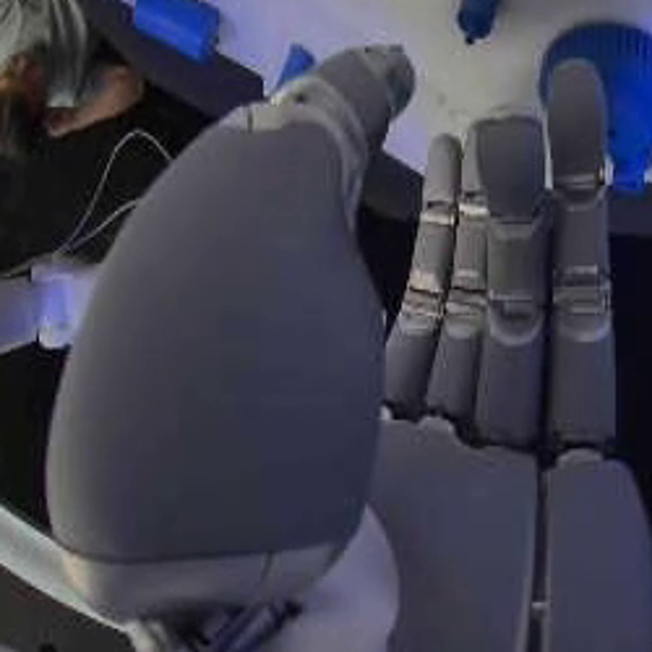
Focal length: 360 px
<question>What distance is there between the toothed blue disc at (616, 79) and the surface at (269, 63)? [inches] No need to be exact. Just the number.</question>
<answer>10</answer>
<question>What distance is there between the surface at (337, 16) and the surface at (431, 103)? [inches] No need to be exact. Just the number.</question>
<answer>3</answer>
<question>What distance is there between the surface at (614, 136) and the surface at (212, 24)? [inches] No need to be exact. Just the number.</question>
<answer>10</answer>
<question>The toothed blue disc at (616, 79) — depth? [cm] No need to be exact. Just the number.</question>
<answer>8</answer>
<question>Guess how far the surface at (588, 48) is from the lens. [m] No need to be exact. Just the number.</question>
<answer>0.08</answer>
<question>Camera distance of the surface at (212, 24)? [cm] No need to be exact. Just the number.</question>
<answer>20</answer>
